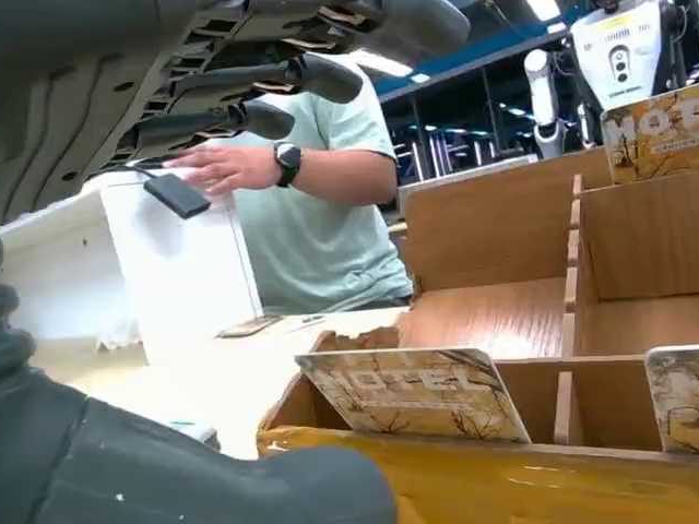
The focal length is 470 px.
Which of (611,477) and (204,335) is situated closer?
(611,477)

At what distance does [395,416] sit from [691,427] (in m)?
0.069

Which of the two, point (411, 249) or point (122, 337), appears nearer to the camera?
point (411, 249)

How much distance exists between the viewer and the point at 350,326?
1.828ft

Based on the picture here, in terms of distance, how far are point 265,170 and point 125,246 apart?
22.0 cm

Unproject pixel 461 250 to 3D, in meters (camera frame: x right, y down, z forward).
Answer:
(0.063, -0.006, 0.263)

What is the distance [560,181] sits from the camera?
0.232 meters

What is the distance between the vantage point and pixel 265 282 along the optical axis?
35.01 inches

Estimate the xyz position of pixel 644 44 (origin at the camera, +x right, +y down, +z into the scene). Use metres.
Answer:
(0.945, -0.698, 1.492)

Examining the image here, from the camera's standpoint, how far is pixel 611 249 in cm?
20.4

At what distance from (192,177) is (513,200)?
50.8 cm

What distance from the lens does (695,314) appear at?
0.595 feet

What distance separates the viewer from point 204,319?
0.650m

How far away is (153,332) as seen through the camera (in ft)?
1.938

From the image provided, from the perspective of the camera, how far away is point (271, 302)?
0.897 metres

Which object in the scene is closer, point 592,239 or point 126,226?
point 592,239

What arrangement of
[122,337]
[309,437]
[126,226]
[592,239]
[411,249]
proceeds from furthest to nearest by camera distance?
[122,337], [126,226], [411,249], [592,239], [309,437]

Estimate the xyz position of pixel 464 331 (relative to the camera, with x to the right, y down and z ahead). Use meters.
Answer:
(0.055, 0.033, 0.223)

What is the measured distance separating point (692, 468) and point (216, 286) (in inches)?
24.99

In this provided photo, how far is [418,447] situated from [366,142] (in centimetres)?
69.2

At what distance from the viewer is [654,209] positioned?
0.192 metres

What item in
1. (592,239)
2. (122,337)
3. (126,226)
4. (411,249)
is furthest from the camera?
(122,337)

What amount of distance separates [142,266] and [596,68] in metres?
1.623
